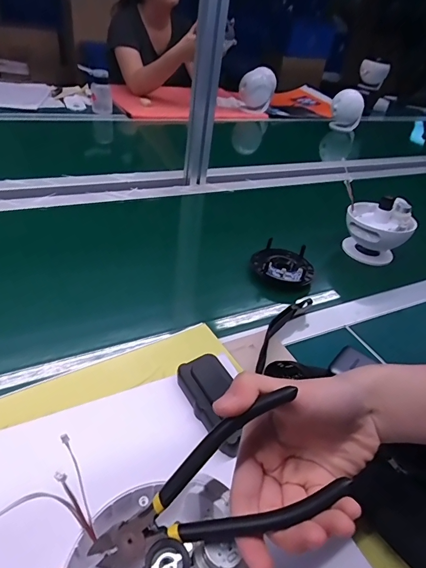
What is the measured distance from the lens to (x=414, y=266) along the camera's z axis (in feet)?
3.78

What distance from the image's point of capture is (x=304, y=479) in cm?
24.7

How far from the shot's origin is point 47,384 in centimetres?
39.2

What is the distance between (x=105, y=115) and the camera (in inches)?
46.63

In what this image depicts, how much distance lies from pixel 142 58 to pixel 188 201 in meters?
0.82

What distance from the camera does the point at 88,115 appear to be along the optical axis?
116.8cm

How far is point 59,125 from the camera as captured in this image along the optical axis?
1188mm

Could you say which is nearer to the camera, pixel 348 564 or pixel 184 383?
pixel 348 564

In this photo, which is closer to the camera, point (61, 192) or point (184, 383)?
point (184, 383)

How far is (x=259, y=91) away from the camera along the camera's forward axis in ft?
4.52

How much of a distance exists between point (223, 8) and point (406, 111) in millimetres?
1727

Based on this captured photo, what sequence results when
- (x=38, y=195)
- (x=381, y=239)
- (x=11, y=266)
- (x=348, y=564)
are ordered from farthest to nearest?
(x=11, y=266)
(x=38, y=195)
(x=381, y=239)
(x=348, y=564)

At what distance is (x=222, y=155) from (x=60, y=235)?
2.860 ft

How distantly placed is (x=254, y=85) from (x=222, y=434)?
138.5cm

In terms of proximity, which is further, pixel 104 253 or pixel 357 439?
pixel 104 253

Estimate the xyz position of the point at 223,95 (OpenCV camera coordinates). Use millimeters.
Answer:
(41, -742, 1514)

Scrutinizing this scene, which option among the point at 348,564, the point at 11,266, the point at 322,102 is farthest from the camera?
the point at 322,102

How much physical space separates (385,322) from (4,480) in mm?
503

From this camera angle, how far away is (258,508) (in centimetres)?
22.9

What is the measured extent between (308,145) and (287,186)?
2.142 feet

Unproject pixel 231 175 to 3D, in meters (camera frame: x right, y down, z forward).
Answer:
(0.044, -0.264, 0.931)

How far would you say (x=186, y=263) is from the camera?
3.377 ft

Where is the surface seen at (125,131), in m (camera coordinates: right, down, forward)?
(-0.340, -0.591, 1.495)
